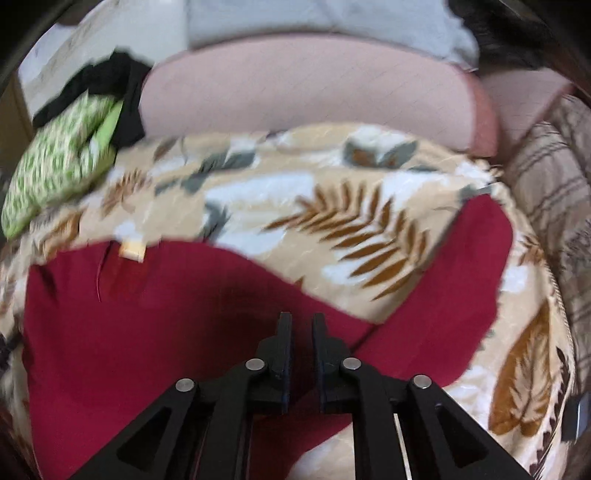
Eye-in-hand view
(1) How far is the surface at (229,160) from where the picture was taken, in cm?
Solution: 31.3 cm
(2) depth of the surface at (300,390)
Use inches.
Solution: 5.5 in
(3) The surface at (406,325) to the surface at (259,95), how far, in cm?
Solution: 35.9 cm
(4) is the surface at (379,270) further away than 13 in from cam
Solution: Nope
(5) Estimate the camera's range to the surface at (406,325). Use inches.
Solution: 5.9 in
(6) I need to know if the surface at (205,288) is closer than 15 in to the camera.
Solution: Yep
